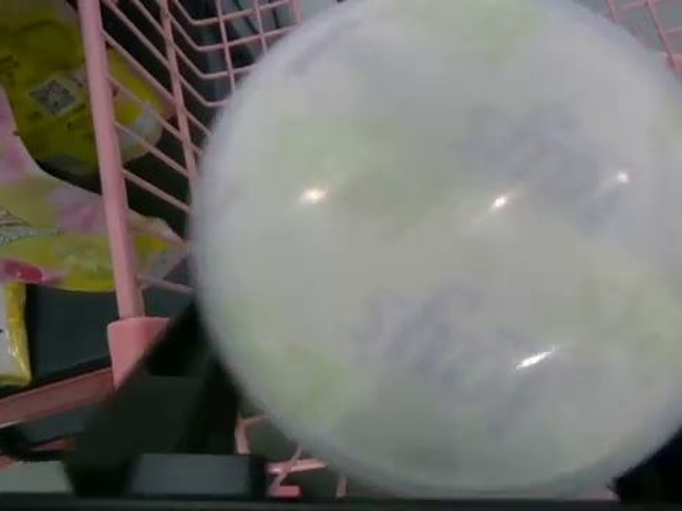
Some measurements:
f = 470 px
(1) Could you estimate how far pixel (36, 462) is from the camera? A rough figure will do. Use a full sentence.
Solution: From the viewpoint of this photo, pixel (36, 462) is 87 cm away.
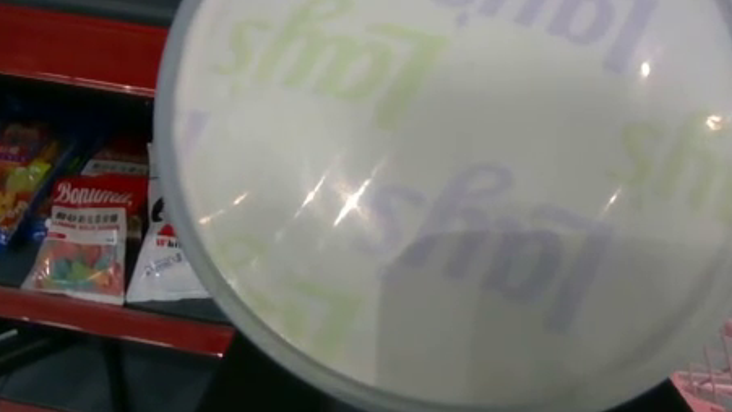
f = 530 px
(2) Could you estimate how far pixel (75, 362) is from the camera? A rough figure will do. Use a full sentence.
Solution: From the viewpoint of this photo, pixel (75, 362) is 100 cm away.
